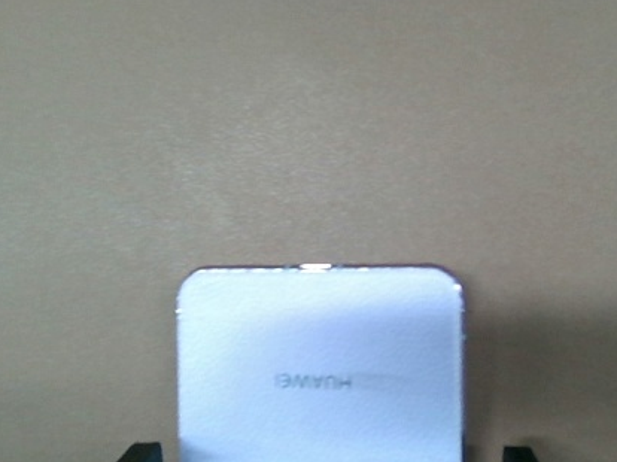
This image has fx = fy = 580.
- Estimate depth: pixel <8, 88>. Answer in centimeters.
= 18.8
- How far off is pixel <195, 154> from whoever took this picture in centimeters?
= 17.4
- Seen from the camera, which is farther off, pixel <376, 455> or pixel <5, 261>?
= pixel <5, 261>
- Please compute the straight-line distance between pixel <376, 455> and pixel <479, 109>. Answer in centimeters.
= 9.7
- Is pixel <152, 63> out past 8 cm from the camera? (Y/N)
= Y.
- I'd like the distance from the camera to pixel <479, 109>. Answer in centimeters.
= 15.8
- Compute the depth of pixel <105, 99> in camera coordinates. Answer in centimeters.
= 18.1
